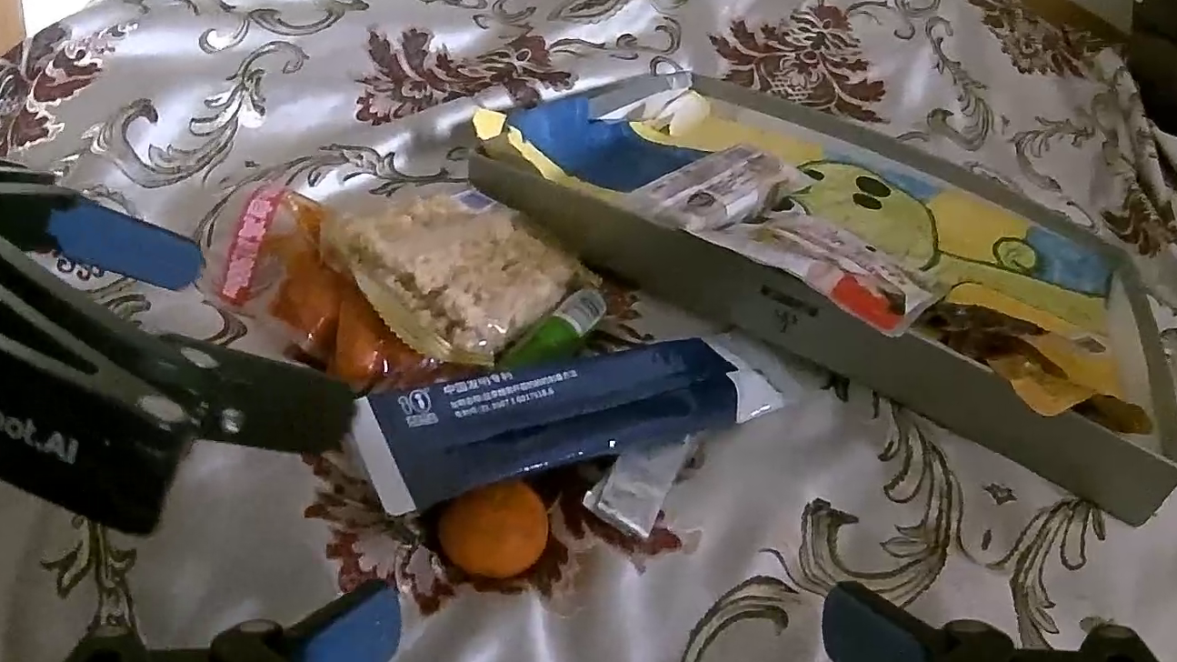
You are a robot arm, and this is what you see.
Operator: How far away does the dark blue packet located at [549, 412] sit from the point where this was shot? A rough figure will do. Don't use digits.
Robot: Nine inches
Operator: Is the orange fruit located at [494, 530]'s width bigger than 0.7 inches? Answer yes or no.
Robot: Yes
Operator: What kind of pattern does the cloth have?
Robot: Dark red flowers and curling scrolls
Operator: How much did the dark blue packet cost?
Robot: I can't tell its price from the photo.
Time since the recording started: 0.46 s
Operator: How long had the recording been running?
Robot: 0.46 s
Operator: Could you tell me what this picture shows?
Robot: Packaged snacks, a round orange fruit and a dark blue packet lie on a patterned cloth beside a shallow grey box holding more packets, with black and blue gripper parts at the edges.
